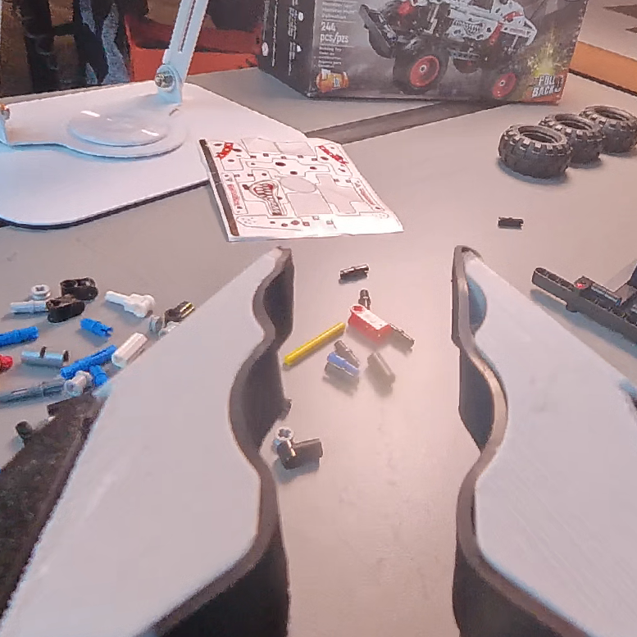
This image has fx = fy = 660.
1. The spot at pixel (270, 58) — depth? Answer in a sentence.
In camera coordinates, the spot at pixel (270, 58) has a depth of 61.5 centimeters.
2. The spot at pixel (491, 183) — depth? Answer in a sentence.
In camera coordinates, the spot at pixel (491, 183) has a depth of 47.6 centimeters.
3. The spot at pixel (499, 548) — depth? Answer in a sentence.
In camera coordinates, the spot at pixel (499, 548) has a depth of 7.1 centimeters.
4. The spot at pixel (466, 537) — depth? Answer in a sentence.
In camera coordinates, the spot at pixel (466, 537) has a depth of 7.4 centimeters.
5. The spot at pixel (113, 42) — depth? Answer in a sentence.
In camera coordinates, the spot at pixel (113, 42) has a depth of 221.2 centimeters.
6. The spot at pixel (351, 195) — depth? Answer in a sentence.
In camera coordinates, the spot at pixel (351, 195) has a depth of 43.0 centimeters.
